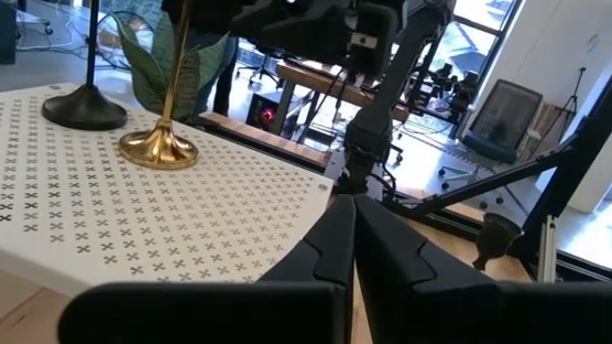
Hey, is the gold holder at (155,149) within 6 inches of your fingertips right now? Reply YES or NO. NO
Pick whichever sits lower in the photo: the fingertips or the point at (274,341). the point at (274,341)
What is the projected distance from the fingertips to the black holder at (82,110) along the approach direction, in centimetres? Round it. 22 centimetres
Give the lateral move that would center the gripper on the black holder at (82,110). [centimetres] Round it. left 23 centimetres
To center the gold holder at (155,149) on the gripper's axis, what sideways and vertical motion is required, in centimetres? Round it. left 16 centimetres, then down 5 centimetres
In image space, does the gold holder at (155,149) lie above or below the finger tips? above
